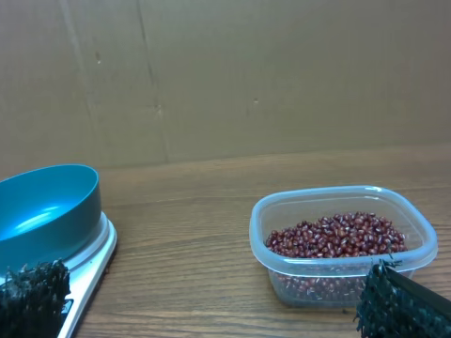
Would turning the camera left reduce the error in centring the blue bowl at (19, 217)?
yes

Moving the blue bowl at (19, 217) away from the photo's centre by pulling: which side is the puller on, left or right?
left

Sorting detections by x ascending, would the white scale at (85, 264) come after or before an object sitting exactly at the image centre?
before

